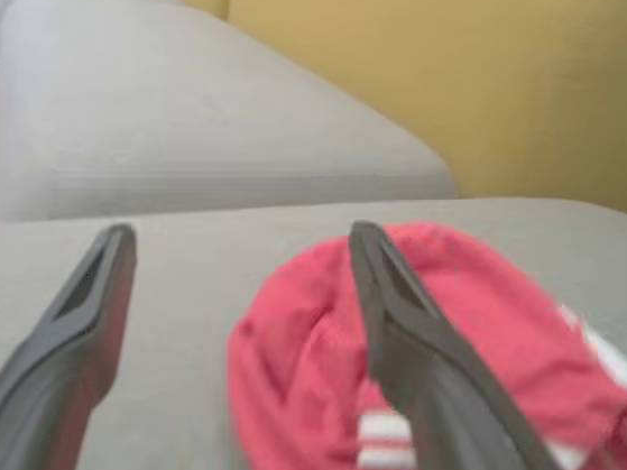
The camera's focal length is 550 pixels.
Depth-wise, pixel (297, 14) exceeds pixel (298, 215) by 76.1 cm.
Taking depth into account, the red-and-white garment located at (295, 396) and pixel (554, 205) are 49.3 cm apart.
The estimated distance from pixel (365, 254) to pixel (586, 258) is 43.2 cm.
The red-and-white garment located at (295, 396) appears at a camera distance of 20.6 cm.
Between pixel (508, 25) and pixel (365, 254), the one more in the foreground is pixel (365, 254).
